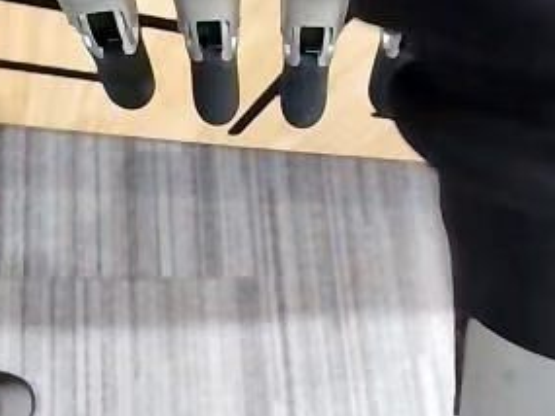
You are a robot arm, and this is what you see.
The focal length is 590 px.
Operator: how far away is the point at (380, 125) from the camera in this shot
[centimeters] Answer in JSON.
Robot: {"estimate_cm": 71}
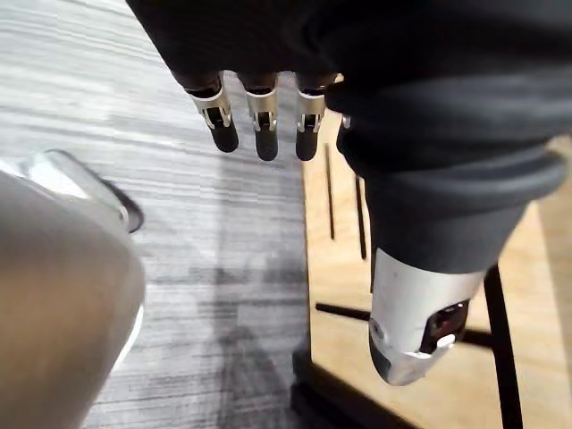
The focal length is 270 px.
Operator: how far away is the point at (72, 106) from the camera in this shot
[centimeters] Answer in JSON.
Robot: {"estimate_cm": 55}
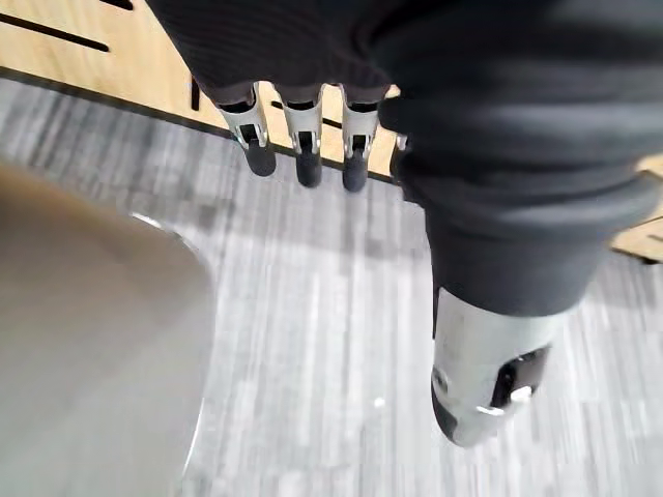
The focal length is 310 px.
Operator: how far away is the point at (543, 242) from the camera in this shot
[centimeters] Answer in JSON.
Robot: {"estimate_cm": 6}
